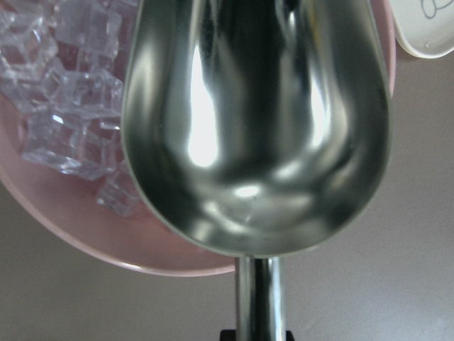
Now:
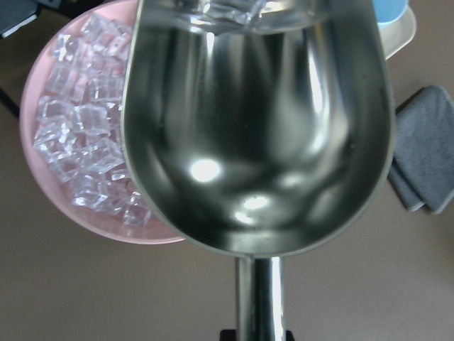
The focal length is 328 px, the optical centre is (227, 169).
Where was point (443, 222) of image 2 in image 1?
out of view
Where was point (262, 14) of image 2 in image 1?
out of view
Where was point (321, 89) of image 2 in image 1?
moved
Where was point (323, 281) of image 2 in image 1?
[369, 274]
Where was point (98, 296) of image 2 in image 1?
[105, 274]
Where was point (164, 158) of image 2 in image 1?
moved
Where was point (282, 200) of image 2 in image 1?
moved
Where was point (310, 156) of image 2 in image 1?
moved
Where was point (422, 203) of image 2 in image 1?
out of view
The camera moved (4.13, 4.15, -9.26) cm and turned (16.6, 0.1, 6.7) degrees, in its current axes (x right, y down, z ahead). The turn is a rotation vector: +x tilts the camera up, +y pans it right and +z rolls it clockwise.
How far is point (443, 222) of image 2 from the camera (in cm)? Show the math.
Match in image 1: out of view, so can't triangulate
Depth ≈ 39.6 cm
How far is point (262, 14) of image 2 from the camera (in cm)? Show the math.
Match in image 1: out of view, so can't triangulate
Depth ≈ 13.8 cm
